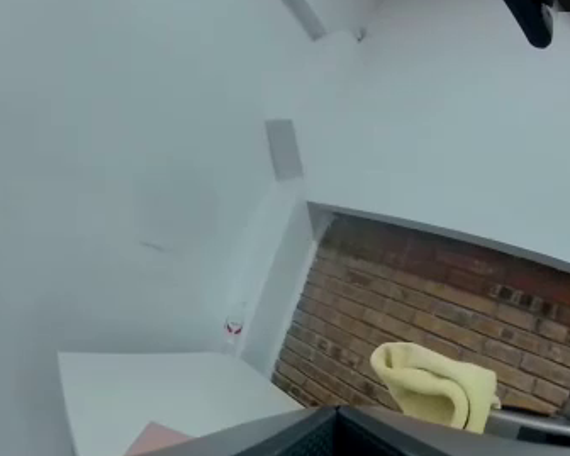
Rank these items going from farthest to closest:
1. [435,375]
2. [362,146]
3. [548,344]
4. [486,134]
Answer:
1. [362,146]
2. [486,134]
3. [548,344]
4. [435,375]

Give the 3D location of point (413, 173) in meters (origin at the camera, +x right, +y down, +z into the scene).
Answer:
(0.405, -0.190, 0.775)

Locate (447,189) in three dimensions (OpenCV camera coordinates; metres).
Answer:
(0.478, -0.137, 0.688)

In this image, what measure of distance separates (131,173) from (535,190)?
1130 mm

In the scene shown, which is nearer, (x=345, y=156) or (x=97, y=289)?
(x=97, y=289)

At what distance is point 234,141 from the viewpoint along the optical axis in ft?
3.039

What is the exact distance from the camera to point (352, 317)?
2.880ft

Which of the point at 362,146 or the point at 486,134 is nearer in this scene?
the point at 486,134

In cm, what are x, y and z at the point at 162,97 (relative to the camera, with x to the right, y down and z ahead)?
(-36.5, -39.0, 73.3)

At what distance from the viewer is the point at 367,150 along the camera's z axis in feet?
3.023

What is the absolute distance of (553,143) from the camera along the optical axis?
1.700 ft

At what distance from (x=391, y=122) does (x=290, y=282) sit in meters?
0.734

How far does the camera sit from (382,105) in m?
0.956

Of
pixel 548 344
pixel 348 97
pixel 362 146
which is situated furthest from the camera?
pixel 348 97

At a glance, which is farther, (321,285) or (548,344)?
(321,285)

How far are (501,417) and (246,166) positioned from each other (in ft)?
3.232

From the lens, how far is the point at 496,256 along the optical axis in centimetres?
64.4

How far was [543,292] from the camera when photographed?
513 millimetres

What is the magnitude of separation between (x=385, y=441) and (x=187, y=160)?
2.900ft

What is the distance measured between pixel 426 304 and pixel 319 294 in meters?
0.426

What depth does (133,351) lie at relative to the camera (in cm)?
75.1

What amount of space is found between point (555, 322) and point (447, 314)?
0.348 meters

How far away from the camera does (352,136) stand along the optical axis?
991 mm
